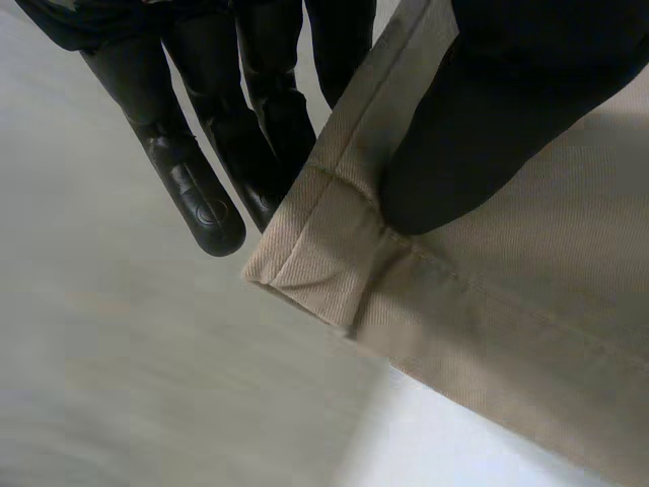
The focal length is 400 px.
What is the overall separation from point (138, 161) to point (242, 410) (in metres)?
0.38

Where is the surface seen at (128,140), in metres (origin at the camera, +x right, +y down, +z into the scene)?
(-0.267, -0.144, 0.536)

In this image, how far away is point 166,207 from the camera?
54.7 cm

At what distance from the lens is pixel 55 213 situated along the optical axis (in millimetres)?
520

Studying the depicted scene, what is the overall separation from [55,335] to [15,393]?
0.284ft

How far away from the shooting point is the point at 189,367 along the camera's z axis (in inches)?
21.85

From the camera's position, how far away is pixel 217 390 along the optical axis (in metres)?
0.56

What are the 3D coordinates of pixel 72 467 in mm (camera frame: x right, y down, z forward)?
(-337, 294, 526)

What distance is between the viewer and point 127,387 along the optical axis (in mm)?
539

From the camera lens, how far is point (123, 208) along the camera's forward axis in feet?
1.76

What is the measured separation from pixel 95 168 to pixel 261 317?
11.84 inches

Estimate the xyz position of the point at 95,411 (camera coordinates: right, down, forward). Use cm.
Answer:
(-30.9, 22.2, 53.1)

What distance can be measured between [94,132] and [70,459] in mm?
437

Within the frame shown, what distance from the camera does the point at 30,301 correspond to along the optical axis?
1.690ft

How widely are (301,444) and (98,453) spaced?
0.28 metres

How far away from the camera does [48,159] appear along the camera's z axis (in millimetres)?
518

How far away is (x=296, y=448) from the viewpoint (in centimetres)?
58.7

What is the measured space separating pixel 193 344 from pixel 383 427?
0.979 feet
